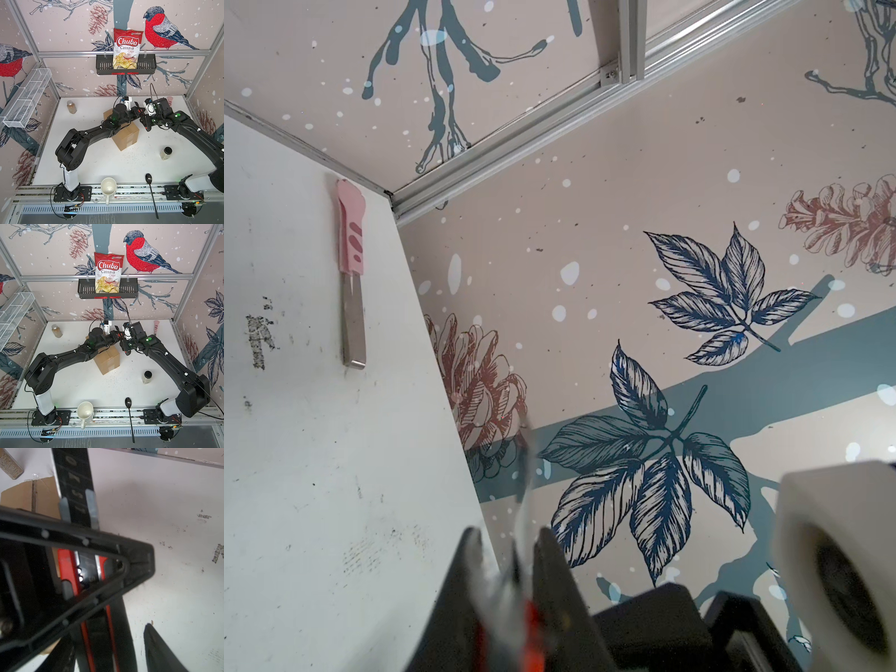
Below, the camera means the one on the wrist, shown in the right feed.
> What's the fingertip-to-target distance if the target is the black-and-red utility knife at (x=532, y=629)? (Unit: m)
It measures 0.020 metres.
